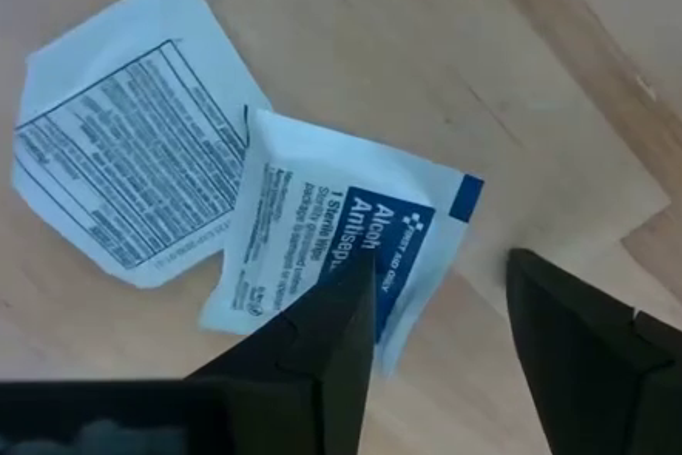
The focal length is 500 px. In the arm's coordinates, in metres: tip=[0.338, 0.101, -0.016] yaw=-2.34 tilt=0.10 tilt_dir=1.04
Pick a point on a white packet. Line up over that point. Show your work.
White packet: at (303, 190)
Where the gripper would land: (452, 275)
Error right in the picture ≈ -0.029 m
Error up in the picture ≈ 0.022 m
Picture right, in the arm's axes = (cos(yaw), sin(yaw)) = (cos(-2.34), sin(-2.34)) = (-0.696, -0.718)
Picture up, in the arm's axes = (-sin(yaw), cos(yaw)) = (0.718, -0.696)
Move = error right × picture right + error up × picture up = -0.029 × (-0.696, -0.718) + 0.022 × (0.718, -0.696) = (0.036, 0.006) m
Goal = tip + move = (0.338, 0.101) + (0.036, 0.006) = (0.374, 0.107) m
Length of the move = √(0.036² + 0.006²) = 0.036 m
Already lined up (within 0.02 m)? 0.036 ≥ 0.02, so no
